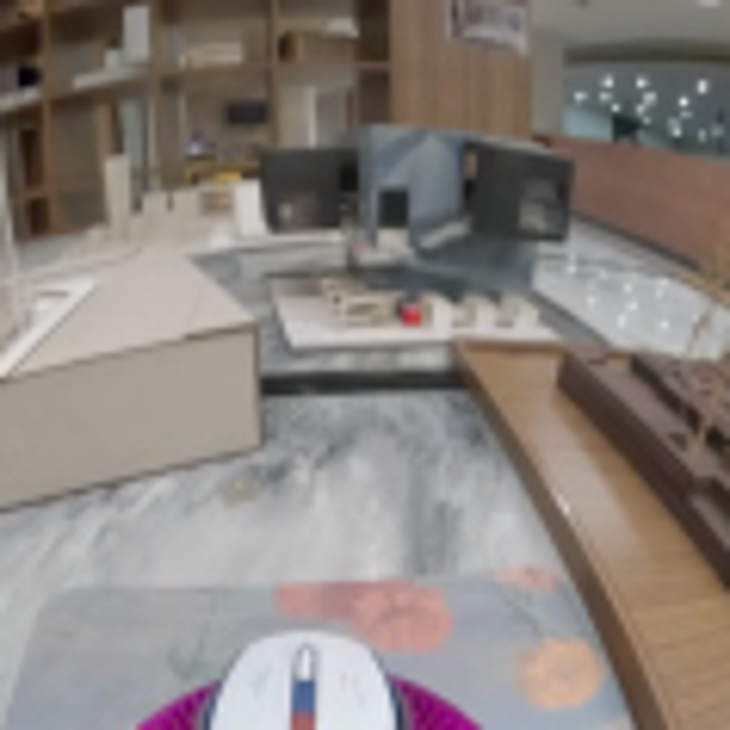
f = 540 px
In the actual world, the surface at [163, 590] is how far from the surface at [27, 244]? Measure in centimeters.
Approx. 153.4 centimeters.
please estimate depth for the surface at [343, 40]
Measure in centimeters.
Approx. 269.2 centimeters.
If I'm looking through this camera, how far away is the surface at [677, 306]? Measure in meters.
Approx. 0.831 meters.
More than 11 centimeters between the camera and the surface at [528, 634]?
Yes.
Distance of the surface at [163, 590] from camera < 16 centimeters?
No.
